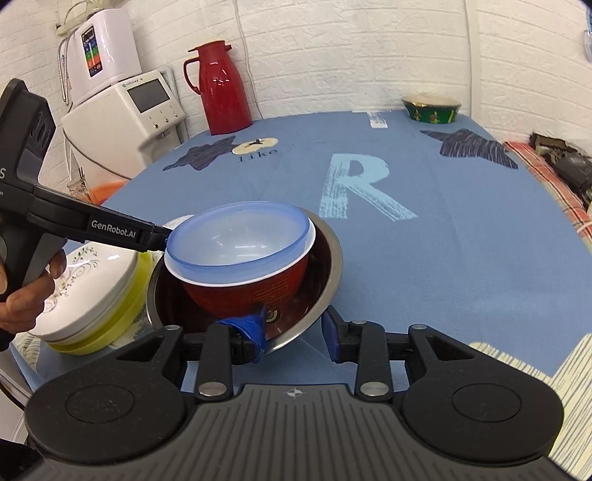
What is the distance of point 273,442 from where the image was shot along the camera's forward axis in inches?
1.62

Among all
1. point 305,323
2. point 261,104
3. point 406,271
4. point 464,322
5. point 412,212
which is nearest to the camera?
point 305,323

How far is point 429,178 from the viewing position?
13.90 inches

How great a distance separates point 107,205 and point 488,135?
34.07 inches

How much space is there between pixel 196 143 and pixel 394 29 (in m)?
0.66

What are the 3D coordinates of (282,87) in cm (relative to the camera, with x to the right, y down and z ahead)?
(-4.3, -46.8, 74.8)

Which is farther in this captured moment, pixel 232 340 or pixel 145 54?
pixel 145 54

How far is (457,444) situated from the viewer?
3.5cm

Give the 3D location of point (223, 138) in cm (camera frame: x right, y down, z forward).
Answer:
(-20.2, -28.6, 71.0)

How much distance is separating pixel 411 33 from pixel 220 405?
0.85m

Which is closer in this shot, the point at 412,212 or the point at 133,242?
the point at 133,242

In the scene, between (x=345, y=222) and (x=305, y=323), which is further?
(x=345, y=222)

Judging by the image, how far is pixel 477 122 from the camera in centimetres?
64.6

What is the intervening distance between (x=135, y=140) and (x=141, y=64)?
0.36m

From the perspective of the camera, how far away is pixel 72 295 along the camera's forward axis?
253mm

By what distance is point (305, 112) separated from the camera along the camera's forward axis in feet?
2.57

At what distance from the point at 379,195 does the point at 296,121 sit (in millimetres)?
486

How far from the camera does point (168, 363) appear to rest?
0.215 ft

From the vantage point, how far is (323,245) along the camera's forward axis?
173mm

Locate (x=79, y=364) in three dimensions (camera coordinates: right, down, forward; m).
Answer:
(-0.220, 0.125, 0.193)

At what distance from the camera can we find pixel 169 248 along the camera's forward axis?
0.15m

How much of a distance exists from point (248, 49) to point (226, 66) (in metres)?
0.10

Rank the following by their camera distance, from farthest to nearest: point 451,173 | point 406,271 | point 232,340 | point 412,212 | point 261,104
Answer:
point 261,104 → point 451,173 → point 412,212 → point 406,271 → point 232,340
